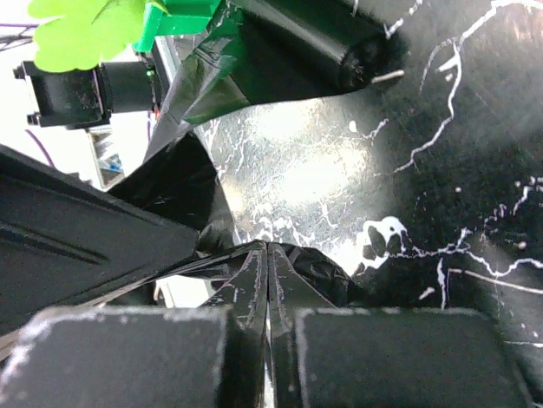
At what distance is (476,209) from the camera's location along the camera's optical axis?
0.435 feet

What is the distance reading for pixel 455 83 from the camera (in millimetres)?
129

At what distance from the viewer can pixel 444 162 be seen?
5.51 inches

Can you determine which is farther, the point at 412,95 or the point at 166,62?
the point at 166,62

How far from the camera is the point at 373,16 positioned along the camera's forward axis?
154mm

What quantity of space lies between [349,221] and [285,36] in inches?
4.15

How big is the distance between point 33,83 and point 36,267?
1.046ft

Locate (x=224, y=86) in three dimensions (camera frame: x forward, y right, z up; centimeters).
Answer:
(15.4, -2.1, 5.3)

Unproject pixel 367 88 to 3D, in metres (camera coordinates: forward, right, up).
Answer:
(0.166, 0.047, 0.057)

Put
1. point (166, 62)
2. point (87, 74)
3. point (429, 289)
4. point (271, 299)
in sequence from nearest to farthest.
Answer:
1. point (271, 299)
2. point (429, 289)
3. point (87, 74)
4. point (166, 62)

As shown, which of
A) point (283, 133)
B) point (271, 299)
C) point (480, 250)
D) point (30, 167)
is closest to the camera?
point (271, 299)

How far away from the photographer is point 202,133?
1.206 ft

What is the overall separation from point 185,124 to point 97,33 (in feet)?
0.28

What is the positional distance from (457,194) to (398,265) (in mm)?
51

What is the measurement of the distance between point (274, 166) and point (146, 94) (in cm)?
26.0

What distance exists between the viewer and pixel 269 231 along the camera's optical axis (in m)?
0.29

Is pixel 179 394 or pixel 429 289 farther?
pixel 429 289

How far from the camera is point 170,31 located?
27.9cm

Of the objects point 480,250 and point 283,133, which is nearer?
point 480,250

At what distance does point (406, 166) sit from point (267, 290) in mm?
98

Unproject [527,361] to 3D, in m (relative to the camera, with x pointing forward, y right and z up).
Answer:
(0.128, 0.099, -0.061)

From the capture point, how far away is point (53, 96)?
35.9 centimetres

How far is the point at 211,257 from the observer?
0.14 meters
